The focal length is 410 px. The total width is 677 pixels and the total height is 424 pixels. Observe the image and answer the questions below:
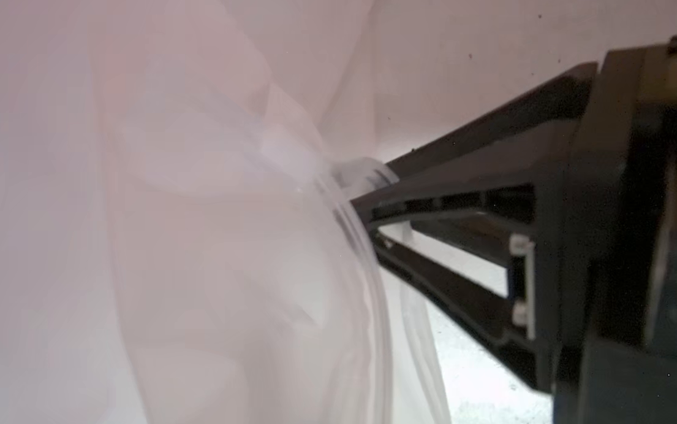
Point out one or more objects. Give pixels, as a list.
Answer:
- translucent zip-top plastic bag (116, 259)

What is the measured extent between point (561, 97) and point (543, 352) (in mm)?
64

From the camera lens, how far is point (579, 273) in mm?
88

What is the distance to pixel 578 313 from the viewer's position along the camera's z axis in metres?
0.092

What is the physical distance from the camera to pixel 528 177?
8.9 centimetres

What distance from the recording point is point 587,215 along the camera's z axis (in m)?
0.082

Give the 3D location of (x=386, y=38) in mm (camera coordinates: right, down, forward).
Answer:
(25, -85, 223)

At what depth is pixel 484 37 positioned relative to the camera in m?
0.216

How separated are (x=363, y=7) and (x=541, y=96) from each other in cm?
13.4

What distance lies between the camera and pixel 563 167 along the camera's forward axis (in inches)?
3.28

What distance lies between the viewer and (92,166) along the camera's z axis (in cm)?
25.5

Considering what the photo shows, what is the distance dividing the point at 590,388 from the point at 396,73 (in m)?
0.175

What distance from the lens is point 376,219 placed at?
0.435ft

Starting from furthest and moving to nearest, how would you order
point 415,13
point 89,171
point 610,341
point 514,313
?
point 89,171 > point 415,13 > point 514,313 > point 610,341

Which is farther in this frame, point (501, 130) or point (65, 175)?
point (65, 175)

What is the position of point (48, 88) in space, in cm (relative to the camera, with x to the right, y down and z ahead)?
(-18.2, -7.2, 25.6)

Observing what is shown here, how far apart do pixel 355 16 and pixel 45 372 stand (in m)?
0.300
